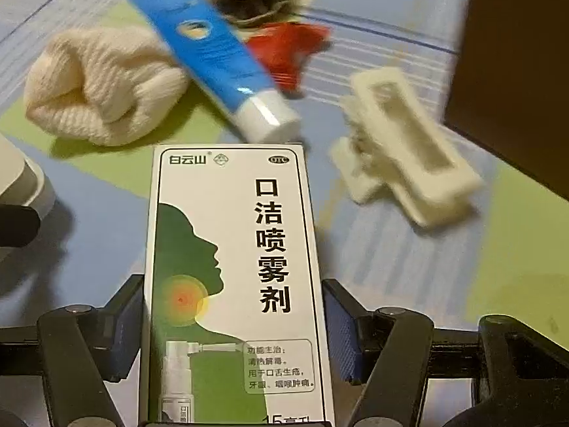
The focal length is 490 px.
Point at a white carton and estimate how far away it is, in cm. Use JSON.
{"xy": [233, 342], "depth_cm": 12.0}
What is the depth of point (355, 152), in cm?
23.1
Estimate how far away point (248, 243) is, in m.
0.138
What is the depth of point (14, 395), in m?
0.169
